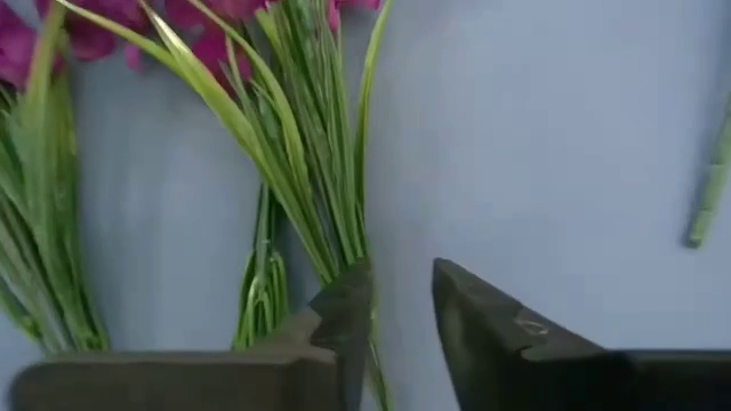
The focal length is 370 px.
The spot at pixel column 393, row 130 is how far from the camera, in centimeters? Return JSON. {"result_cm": 15.3}
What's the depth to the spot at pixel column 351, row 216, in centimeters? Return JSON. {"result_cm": 14.4}
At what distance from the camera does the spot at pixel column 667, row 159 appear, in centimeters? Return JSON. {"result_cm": 15.5}
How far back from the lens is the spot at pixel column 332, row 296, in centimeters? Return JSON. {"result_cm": 7.9}
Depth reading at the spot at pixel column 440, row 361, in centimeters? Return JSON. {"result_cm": 15.5}
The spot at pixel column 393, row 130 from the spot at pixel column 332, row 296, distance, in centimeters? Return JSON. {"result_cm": 9.2}
